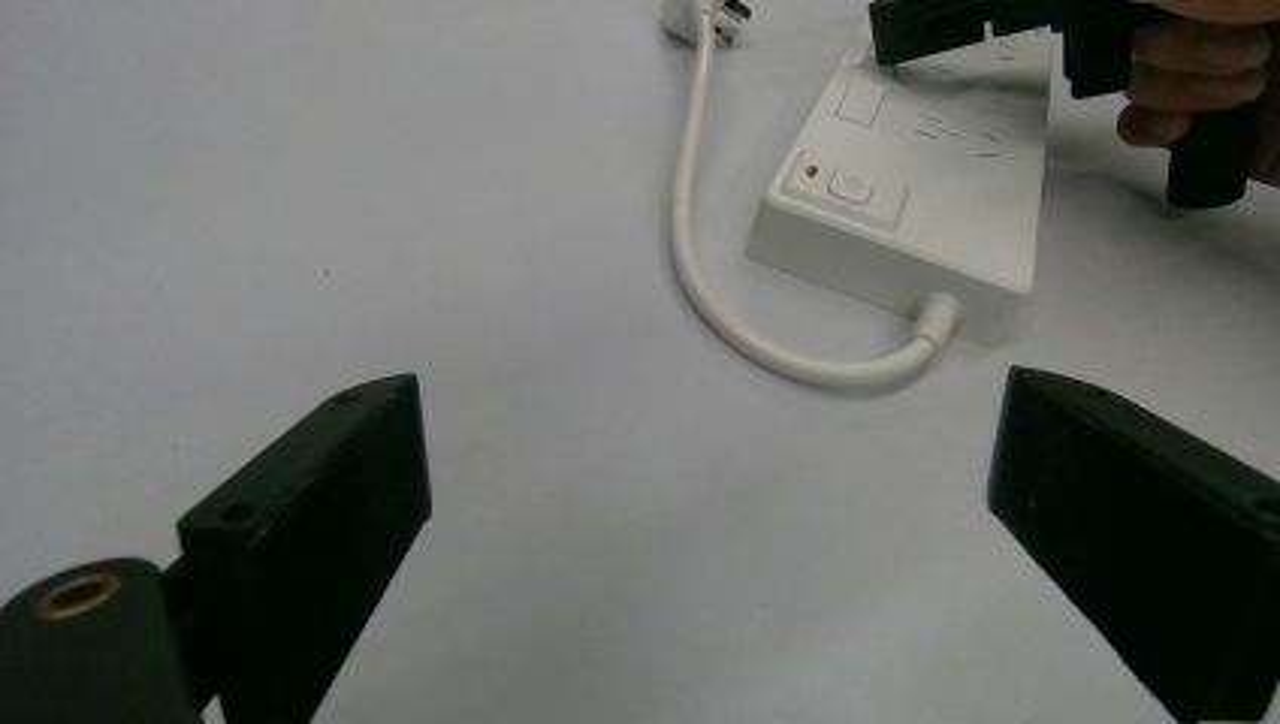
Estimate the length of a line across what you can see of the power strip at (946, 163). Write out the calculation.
Real span: about 8.3 cm
Opposite edges: (811, 115), (1039, 196)
Span in the image = sqrt((1039 - 811)^2 + (196 - 115)^2) = 242 px
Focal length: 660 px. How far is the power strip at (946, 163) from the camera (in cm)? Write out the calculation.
Depth = focal length * real span / span in the image = 660 * 8.3 / 242 = 22.6 cm
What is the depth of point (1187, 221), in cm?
26.7
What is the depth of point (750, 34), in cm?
33.3
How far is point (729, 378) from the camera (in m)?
0.193
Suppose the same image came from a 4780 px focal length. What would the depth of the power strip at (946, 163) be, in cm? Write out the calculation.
Depth = focal length * real span / span in the image = 4780 * 8.3 / 242 = 163.9 cm
